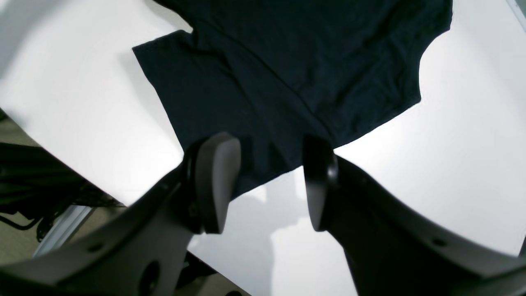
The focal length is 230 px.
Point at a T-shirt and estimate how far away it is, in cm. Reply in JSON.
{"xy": [296, 69], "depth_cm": 26.1}
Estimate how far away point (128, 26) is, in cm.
21.4
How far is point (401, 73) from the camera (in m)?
0.290
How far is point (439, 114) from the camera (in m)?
0.303
